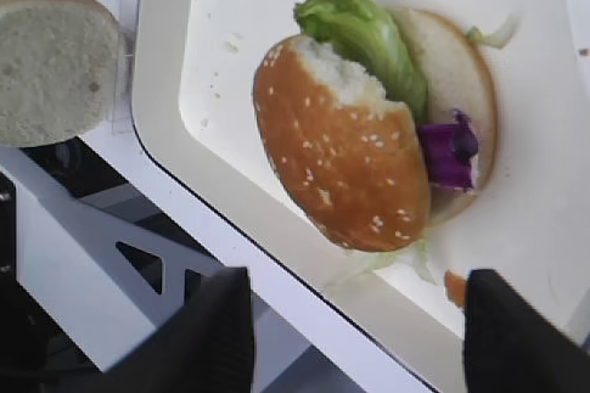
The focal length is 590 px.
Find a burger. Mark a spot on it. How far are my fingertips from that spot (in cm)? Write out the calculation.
Where the fingertips would meet: pixel (358, 315), depth ≈ 11.9 cm
Burger: pixel (376, 108), depth ≈ 18.3 cm
Forward = object depth − fingertip depth = 18.3 − 11.9 = 6.4 cm
Right of the fingertips ≈ 0.5 cm
Down from the fingertips ≈ -4.6 cm
Straight-line distance = √(forward² + right² + down²) = √(6.4² + 0.5² + (-4.6)²) = 7.9 cm
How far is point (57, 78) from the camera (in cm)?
32.3
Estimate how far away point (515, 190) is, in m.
0.223
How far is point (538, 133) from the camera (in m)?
0.212
